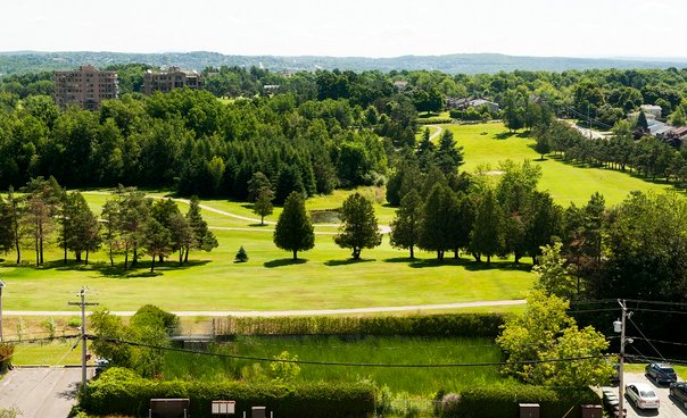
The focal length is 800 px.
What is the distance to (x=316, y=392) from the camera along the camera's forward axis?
3712cm

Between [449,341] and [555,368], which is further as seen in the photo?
[449,341]

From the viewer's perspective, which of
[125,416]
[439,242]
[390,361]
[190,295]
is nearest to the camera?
[125,416]

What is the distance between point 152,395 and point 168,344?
274 inches

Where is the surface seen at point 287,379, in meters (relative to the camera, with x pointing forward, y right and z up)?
(38.77, -2.73, -8.30)

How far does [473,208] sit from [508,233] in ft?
14.3

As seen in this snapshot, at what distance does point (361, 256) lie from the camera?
77258mm

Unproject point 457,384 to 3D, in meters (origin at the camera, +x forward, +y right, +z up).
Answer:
(41.24, 5.89, -9.06)

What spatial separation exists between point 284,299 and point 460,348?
1515 cm

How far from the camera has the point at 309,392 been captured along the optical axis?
3712 centimetres

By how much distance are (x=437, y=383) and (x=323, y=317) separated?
31.5ft

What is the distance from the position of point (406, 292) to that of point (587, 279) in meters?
12.8

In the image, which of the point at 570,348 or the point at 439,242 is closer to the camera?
the point at 570,348

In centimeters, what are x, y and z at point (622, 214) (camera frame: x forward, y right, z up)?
(5571, 1942, -36)

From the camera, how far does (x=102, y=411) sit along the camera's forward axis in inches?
1440

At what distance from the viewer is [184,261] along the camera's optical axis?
74.6 m

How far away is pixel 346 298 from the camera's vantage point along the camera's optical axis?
5663 cm

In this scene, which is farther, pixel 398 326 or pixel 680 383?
pixel 398 326

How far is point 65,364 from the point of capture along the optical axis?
43280 mm

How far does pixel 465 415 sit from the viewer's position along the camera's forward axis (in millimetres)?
37337

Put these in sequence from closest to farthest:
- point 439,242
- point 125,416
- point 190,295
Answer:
point 125,416 → point 190,295 → point 439,242

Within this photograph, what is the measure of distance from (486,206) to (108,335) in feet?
126

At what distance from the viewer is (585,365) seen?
37580mm
